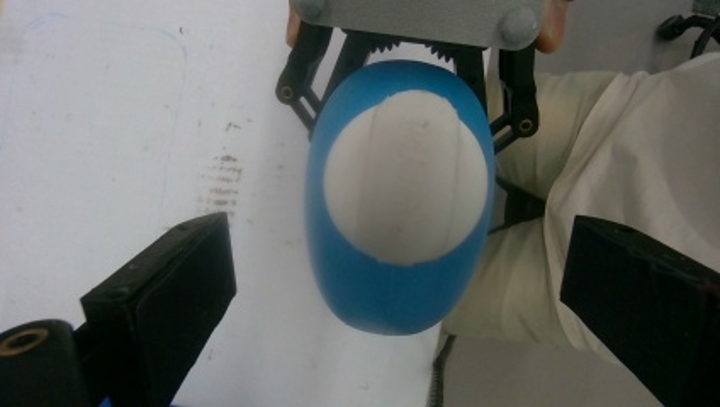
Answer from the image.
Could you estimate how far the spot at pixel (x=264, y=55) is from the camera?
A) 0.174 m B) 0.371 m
B) 0.371 m
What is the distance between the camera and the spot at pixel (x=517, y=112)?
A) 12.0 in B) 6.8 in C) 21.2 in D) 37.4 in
B) 6.8 in
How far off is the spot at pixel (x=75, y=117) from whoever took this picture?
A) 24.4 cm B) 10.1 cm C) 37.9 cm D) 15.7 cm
C) 37.9 cm
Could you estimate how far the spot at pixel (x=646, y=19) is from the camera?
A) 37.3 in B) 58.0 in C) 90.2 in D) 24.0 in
A) 37.3 in
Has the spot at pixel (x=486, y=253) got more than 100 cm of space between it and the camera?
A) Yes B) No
B) No
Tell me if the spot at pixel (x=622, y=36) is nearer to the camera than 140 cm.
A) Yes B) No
A) Yes
